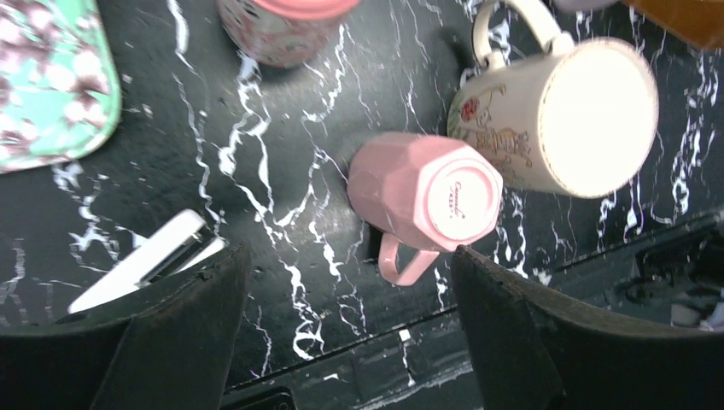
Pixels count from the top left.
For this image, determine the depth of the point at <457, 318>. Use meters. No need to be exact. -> Around 0.37 meters
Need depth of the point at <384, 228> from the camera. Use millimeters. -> Around 257 millimeters
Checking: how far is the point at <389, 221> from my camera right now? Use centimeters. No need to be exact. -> Around 24 centimeters
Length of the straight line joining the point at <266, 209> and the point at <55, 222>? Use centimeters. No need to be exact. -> Around 15 centimeters
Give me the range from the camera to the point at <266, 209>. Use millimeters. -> Around 295 millimeters
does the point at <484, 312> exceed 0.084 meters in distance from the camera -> Yes
